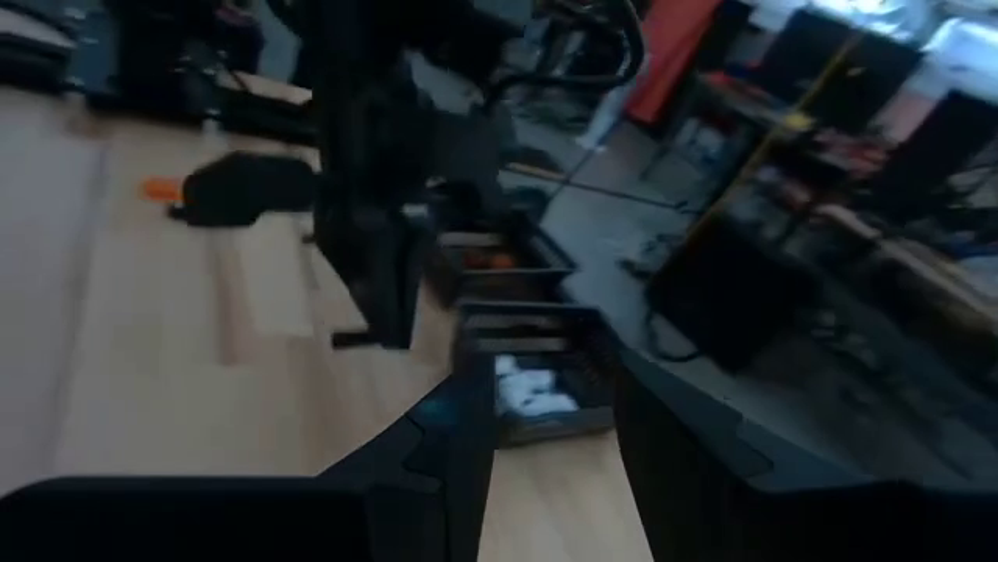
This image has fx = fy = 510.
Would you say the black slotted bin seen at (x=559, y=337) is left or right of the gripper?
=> right
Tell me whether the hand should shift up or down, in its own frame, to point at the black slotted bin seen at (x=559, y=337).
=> down
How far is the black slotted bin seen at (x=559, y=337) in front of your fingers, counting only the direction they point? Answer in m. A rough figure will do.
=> 0.32 metres
